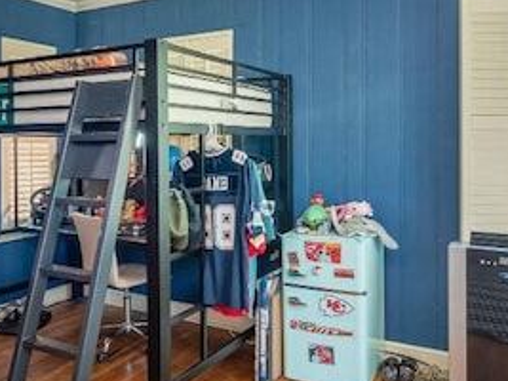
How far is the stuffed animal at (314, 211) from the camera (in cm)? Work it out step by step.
Endpoints: (316, 192), (316, 231)
Physical size ≈ 24.5 cm
Size in pixels = 231 - 192 = 39 px
Focal length ≈ 510 px
Distance = focal length · physical size / size in pixels = 510 · 24.5 / 39 = 320.4 cm
